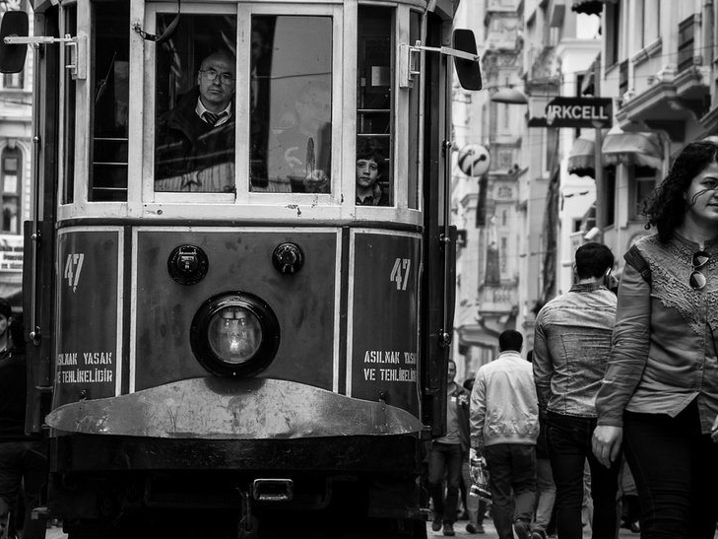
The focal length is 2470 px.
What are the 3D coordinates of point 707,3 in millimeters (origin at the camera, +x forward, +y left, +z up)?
(38992, -5519, 4210)

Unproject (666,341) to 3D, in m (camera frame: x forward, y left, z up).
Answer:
(8.32, -1.04, -0.24)

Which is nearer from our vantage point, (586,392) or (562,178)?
(586,392)

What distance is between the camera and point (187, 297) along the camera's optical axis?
1186 cm

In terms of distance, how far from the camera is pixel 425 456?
12.0 meters

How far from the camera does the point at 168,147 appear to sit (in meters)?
12.0

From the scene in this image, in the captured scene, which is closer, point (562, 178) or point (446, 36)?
point (446, 36)

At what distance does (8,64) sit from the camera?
12.4 meters

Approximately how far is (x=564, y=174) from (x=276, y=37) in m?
50.3

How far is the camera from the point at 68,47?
481 inches

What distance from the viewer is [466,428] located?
2465cm

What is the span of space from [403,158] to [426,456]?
1467 millimetres

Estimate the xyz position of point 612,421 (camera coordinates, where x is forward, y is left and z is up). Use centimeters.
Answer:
(831, -85, -51)

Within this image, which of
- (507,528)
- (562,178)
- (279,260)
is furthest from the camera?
(562,178)

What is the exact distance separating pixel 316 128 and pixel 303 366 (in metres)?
1.17

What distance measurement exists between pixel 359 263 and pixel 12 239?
222 feet

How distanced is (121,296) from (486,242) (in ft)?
223

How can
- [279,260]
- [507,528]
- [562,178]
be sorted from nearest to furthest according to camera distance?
[279,260]
[507,528]
[562,178]

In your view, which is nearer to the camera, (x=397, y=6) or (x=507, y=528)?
(x=397, y=6)

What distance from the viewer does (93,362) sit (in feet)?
39.1

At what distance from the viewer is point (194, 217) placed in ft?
38.9

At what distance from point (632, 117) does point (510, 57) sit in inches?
1291

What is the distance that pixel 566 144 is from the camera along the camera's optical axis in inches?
2452
